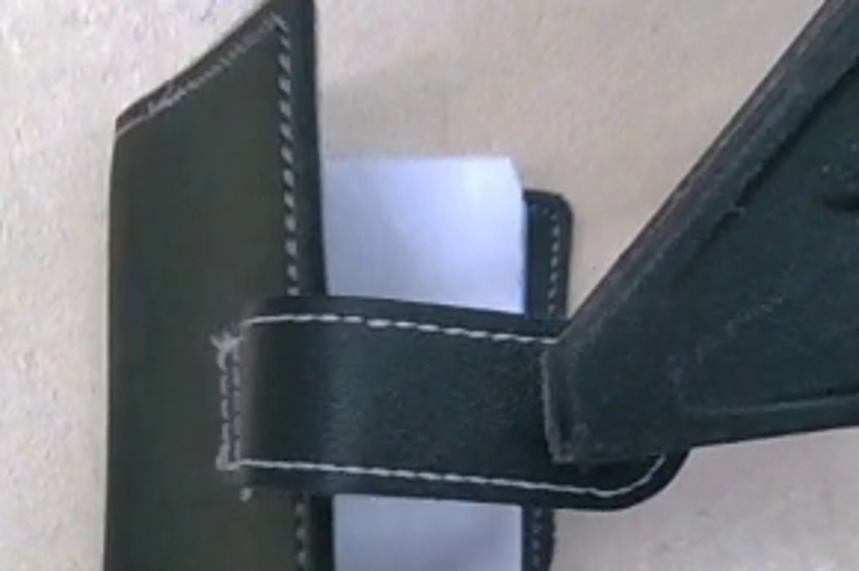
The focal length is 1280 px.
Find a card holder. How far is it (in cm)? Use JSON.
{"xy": [321, 397], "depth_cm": 13.8}
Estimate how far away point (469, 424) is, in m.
0.140
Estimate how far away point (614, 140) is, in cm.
25.2
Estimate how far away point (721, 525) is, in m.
0.255
